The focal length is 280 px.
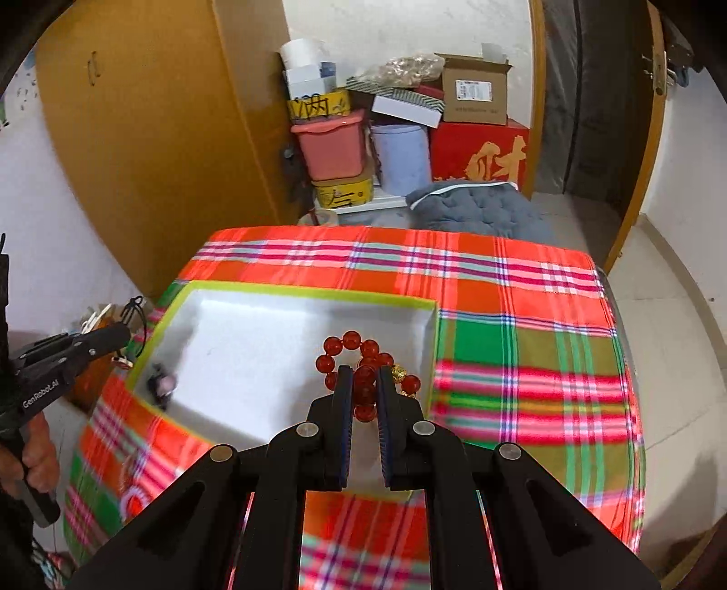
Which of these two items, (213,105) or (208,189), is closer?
(213,105)

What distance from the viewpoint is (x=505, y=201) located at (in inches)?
28.19

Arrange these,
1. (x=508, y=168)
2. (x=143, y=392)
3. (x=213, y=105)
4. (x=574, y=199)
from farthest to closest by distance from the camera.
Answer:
(x=574, y=199) → (x=508, y=168) → (x=213, y=105) → (x=143, y=392)

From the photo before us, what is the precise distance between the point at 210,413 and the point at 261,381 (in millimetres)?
58

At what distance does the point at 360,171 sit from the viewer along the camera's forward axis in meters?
0.861

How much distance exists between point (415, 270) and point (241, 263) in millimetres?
225

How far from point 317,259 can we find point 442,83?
82.3 cm

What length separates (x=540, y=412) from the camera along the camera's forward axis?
17.4 cm

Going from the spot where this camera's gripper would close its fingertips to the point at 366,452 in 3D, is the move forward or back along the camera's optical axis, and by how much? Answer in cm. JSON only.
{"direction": "forward", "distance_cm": 4.9}

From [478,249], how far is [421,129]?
676 millimetres

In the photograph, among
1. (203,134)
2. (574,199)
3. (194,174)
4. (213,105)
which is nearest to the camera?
(213,105)

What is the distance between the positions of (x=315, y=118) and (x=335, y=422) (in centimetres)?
88.9

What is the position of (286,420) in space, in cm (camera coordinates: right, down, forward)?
(-6.0, 9.1, 20.2)

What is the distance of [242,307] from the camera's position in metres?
0.288

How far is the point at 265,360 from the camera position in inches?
9.50

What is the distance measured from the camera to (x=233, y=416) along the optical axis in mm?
207

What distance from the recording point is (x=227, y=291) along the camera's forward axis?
0.283 metres

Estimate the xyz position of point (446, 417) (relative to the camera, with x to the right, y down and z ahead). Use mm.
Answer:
(63, 84, 190)

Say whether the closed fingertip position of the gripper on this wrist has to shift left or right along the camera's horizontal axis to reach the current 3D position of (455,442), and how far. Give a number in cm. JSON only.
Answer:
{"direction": "right", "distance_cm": 2.6}

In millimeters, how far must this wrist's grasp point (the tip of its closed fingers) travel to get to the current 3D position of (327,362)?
22

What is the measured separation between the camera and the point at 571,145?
1042mm

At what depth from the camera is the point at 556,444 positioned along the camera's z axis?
6.04 inches

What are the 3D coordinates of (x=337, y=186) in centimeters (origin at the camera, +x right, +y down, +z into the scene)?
(-8.0, -38.6, 85.5)

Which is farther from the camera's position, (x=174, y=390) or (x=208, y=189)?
(x=208, y=189)

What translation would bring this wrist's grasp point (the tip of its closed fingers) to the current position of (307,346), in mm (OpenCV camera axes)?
(-49, 1, 117)

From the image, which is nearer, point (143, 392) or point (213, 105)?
point (143, 392)

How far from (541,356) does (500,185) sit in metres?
0.778
